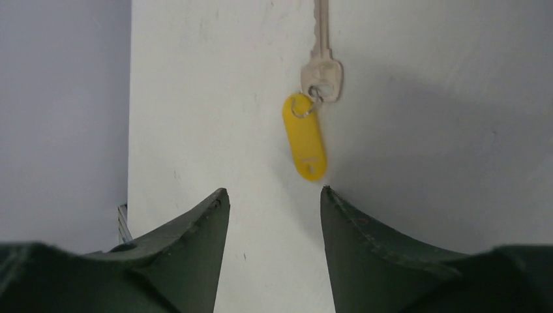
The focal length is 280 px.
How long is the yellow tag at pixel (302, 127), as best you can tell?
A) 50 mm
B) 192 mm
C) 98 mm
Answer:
A)
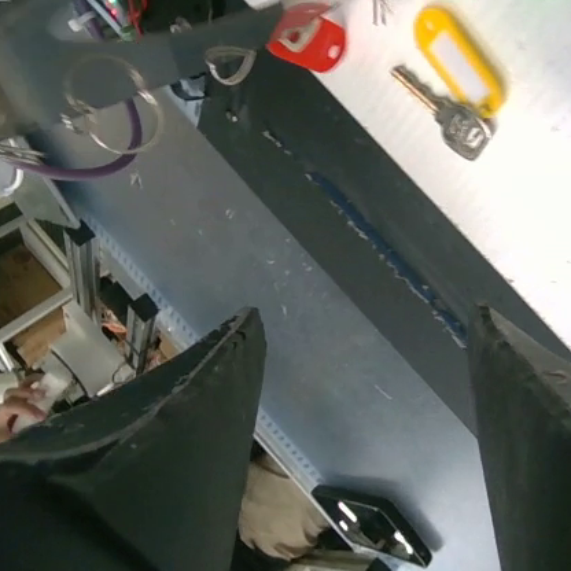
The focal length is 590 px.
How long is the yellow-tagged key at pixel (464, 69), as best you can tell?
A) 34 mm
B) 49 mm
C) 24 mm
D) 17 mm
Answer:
B)
